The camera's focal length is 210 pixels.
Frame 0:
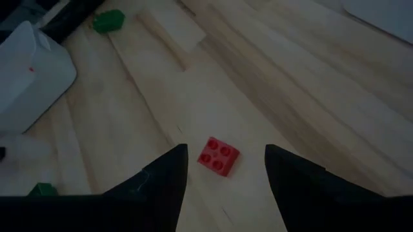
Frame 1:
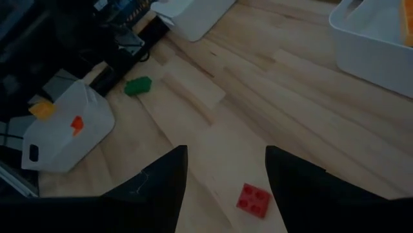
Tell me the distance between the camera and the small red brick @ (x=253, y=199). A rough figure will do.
254 millimetres

